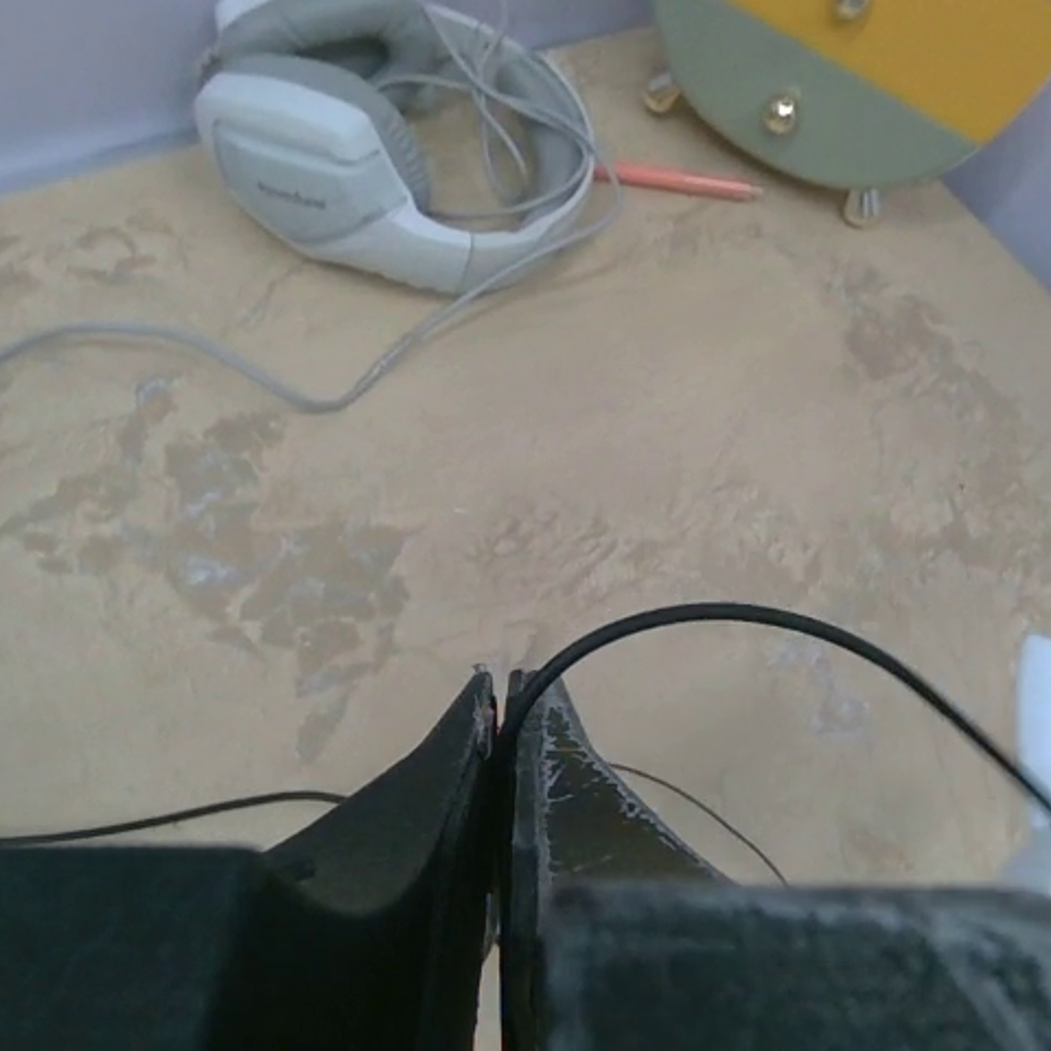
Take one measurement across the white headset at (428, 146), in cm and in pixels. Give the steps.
Actual span ≈ 19.8 cm
Endpoints: (203, 83), (587, 191)
Span in pixels = √((587 - 203)² + (191 - 83)²) = 399 px
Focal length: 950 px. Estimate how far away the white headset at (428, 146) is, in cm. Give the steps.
Depth = focal length · actual span / span in pixels = 950 · 19.8 / 399 = 47.1 cm
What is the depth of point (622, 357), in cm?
53.0
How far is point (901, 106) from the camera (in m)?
0.541
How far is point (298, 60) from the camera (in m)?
0.452
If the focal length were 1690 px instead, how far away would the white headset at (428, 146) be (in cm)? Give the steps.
Depth = focal length · actual span / span in pixels = 1690 · 19.8 / 399 = 83.9 cm
